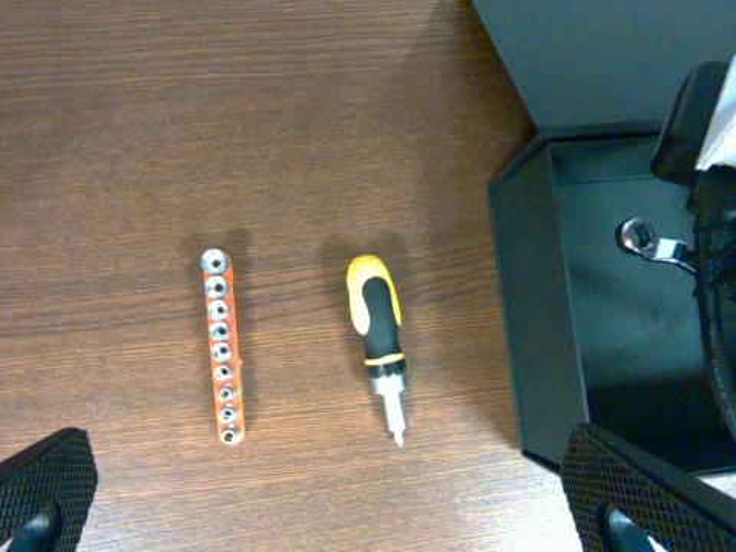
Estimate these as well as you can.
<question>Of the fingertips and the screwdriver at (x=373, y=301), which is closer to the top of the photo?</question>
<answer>The screwdriver at (x=373, y=301).</answer>
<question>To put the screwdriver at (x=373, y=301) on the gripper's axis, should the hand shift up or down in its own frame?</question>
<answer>down</answer>
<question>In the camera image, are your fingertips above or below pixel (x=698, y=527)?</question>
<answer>Above.</answer>
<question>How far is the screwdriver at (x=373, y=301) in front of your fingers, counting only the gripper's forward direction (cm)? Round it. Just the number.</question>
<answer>19</answer>
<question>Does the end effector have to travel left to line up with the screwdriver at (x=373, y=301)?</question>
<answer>No.</answer>
